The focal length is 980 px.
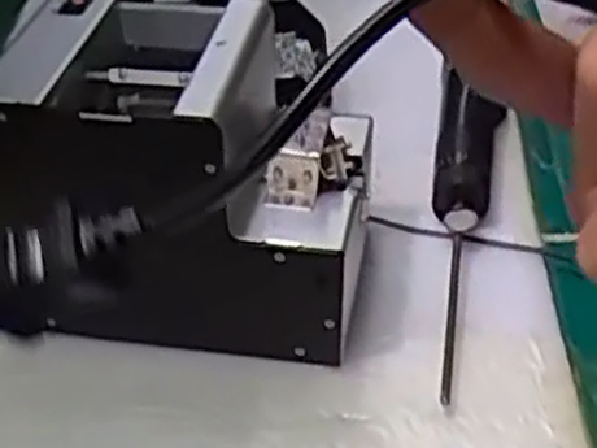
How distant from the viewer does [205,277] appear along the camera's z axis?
46.2cm

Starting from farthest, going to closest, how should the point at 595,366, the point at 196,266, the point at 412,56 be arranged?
the point at 412,56 > the point at 595,366 > the point at 196,266

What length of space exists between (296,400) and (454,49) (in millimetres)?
313

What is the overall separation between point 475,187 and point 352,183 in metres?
0.10

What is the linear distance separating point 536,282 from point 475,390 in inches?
3.80

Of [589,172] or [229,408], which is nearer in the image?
[589,172]

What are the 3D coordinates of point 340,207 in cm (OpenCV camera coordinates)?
(2.1, -0.8, 48.8)

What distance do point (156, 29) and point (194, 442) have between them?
221mm

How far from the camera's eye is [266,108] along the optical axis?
0.55 meters

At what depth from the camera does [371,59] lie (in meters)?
0.73

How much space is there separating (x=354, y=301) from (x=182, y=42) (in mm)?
168

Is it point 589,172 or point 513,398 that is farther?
point 513,398

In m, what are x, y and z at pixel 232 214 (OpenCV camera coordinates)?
(-0.031, -0.004, 0.462)

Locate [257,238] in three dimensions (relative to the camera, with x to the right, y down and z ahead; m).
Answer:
(-0.019, 0.007, 0.464)

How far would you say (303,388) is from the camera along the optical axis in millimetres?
489

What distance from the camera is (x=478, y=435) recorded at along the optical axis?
459 mm

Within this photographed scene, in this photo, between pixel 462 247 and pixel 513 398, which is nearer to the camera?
pixel 513 398

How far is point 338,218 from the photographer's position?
478mm

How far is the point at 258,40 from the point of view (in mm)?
499

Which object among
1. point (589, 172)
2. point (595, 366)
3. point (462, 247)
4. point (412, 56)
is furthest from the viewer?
point (412, 56)

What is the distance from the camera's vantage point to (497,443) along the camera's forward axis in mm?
456

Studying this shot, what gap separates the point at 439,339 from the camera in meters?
0.51

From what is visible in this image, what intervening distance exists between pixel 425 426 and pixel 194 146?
0.17m
